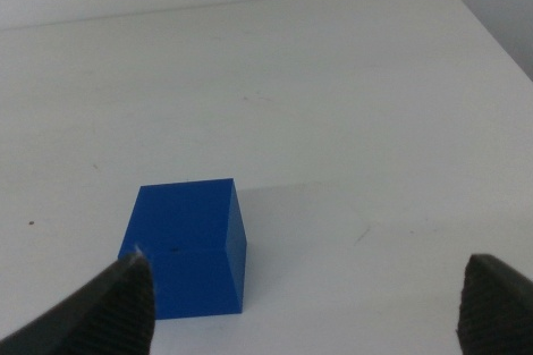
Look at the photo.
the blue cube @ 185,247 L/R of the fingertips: left
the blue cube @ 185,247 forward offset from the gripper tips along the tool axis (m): 0.111
